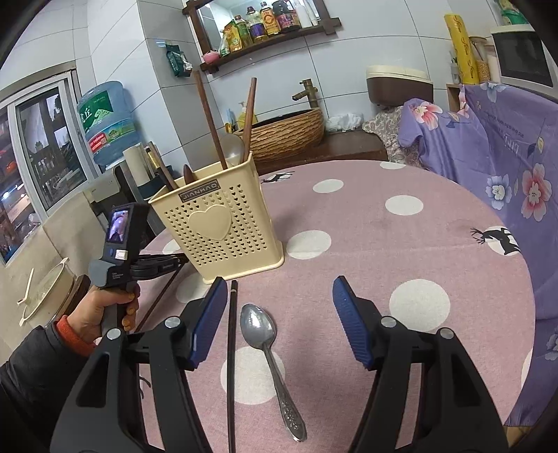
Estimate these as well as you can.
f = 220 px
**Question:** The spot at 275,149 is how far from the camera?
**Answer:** 740 millimetres

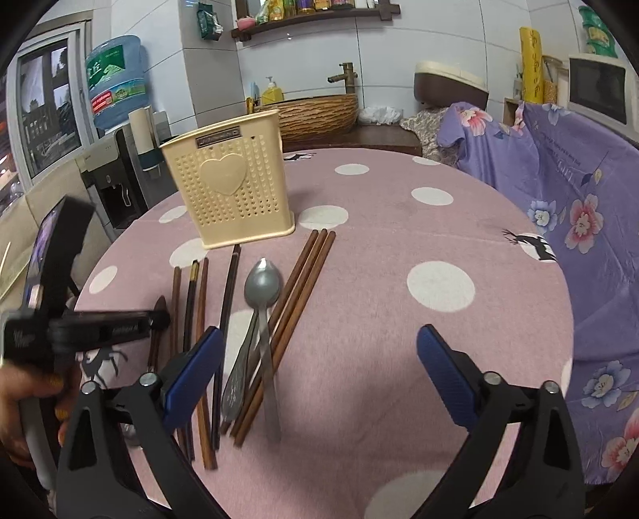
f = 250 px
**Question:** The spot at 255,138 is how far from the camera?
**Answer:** 234 millimetres

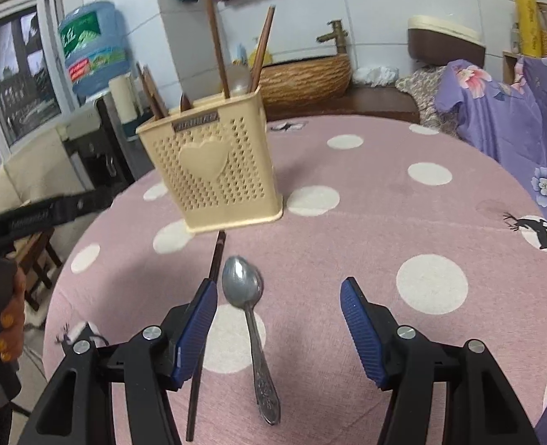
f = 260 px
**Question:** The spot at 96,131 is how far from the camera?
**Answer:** 727 millimetres

